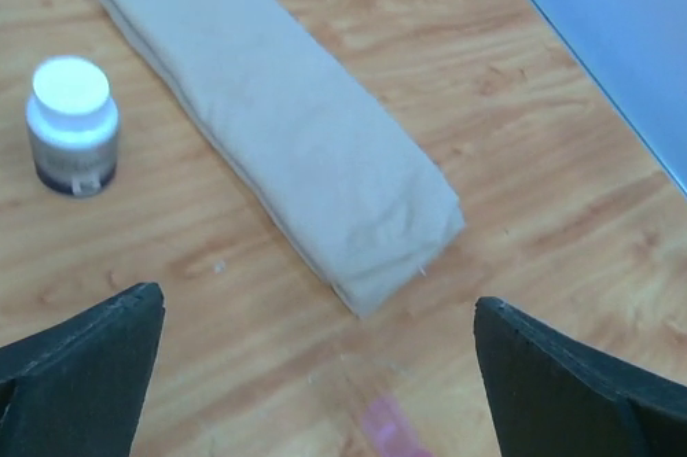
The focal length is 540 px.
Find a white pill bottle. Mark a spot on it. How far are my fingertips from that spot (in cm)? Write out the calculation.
Where the fingertips would meet: pixel (316, 302), depth ≈ 14.9 cm
White pill bottle: pixel (70, 106), depth ≈ 28.7 cm
Ahead = object depth - fingertip depth = 28.7 - 14.9 = 13.8 cm
Right of the fingertips ≈ -13.3 cm
Down from the fingertips ≈ -8.8 cm
Total distance = √(ahead² + right² + down²) = √(13.8² + (-13.3)² + (-8.8)²) = 21.1 cm
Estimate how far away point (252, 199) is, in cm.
40.3
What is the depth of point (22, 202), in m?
0.343
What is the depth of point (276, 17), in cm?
47.1
